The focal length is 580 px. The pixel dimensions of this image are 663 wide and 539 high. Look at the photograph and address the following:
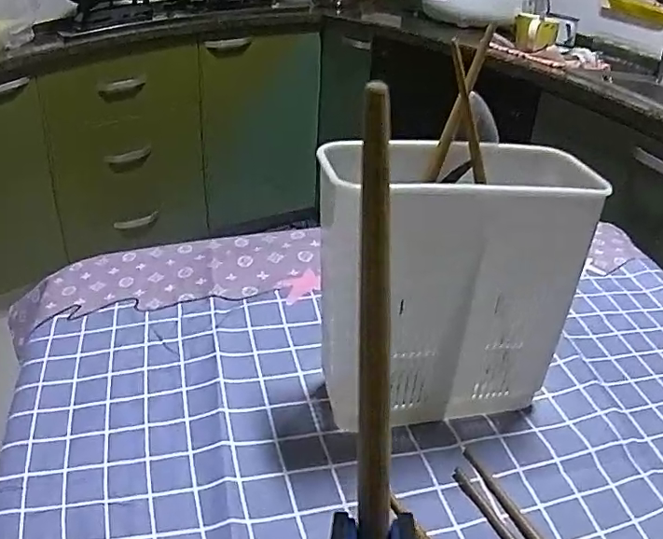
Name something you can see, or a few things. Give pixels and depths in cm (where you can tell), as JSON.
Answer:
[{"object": "wooden chopstick", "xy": [373, 338]}, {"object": "white utensil holder", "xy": [459, 283], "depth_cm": 28.2}, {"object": "blue checked cloth", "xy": [153, 452], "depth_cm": 31.3}]

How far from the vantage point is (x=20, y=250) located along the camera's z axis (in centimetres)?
157.9

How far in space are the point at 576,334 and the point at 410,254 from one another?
229 mm

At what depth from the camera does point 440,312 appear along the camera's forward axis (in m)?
0.291

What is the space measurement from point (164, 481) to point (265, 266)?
230mm

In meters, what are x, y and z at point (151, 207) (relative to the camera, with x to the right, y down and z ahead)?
(-0.564, -0.211, 1.753)

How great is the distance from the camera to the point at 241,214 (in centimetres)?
194.4

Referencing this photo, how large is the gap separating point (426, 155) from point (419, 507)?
0.190 meters

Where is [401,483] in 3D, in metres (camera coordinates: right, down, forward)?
(0.038, 0.117, 0.299)

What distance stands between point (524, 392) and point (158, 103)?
1.515 m

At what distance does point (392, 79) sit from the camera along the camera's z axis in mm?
1487

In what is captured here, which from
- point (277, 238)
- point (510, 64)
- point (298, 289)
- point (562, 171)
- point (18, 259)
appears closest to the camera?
point (562, 171)

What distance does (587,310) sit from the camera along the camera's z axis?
1.496 feet

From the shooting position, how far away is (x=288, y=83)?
5.799 feet

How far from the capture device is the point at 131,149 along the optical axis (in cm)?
161.7

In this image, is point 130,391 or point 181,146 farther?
point 181,146

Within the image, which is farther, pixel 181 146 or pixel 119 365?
pixel 181 146

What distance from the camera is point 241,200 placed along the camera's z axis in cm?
191.4
